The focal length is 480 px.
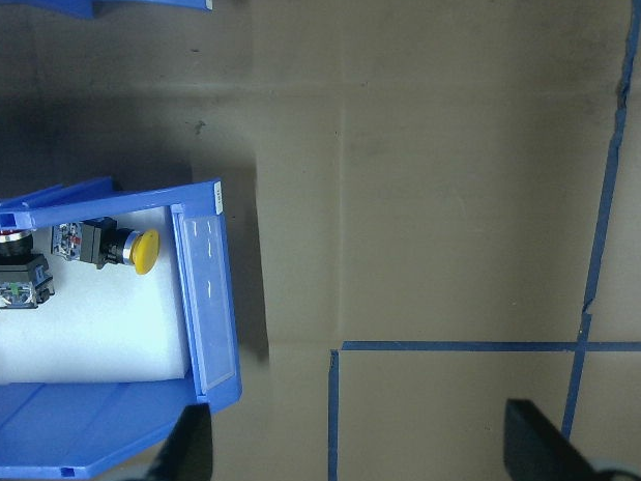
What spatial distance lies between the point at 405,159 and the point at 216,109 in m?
0.167

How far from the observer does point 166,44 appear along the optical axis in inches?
15.47

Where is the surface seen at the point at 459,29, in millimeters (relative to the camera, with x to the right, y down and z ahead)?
(112, -170, 384)

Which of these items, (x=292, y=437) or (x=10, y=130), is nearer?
(x=10, y=130)

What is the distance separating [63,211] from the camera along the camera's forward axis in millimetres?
309

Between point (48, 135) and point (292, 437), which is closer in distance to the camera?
point (48, 135)

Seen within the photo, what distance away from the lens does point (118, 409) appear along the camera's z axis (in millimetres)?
411

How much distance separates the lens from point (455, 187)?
42.2 cm

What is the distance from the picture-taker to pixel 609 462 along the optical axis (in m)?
0.502

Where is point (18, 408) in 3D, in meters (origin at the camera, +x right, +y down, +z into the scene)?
(-0.265, 0.147, 0.418)

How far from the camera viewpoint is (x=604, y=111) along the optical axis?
40.0cm

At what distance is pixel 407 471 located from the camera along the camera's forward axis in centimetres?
51.2

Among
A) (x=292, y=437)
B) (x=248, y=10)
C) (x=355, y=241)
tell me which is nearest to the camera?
(x=248, y=10)

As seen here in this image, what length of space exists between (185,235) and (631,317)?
16.38 inches

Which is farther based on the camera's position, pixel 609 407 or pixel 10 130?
pixel 609 407

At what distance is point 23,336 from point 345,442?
0.329 meters

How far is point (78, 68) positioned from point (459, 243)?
36.2 cm

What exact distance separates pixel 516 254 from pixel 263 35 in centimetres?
29.3

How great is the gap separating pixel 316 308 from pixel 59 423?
0.779ft

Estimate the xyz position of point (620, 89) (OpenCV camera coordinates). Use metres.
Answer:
(0.250, -0.125, 0.395)

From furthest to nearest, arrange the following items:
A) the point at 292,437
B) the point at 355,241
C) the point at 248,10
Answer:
the point at 292,437 → the point at 355,241 → the point at 248,10

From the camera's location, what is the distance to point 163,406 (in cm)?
41.0

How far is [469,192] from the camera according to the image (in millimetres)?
423
